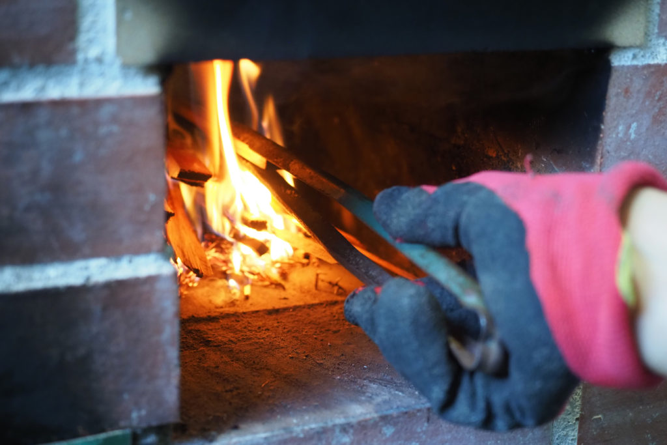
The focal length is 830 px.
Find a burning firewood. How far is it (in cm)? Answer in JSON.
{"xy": [185, 234], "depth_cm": 87.4}
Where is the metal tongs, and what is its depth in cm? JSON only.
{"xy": [418, 253], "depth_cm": 63.4}
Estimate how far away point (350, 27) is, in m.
0.623
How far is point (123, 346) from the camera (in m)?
0.627
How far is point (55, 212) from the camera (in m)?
0.598
